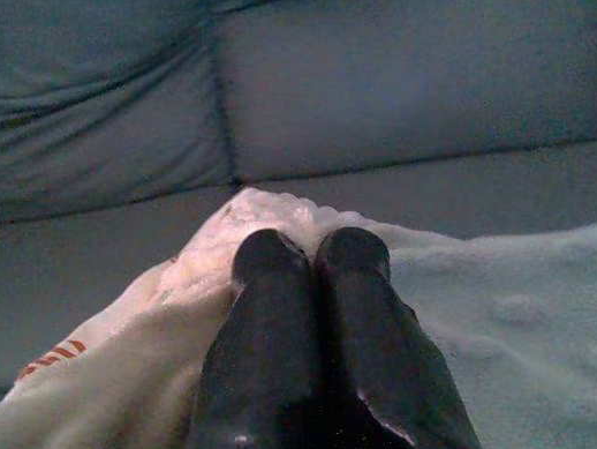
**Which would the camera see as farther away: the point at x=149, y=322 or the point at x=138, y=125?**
the point at x=138, y=125

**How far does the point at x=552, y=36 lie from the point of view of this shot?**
~598 mm

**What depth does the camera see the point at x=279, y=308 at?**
~68 mm

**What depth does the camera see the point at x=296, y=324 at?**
~65 mm

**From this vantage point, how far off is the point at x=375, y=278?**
~77 mm

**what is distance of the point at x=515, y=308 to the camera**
~106 mm

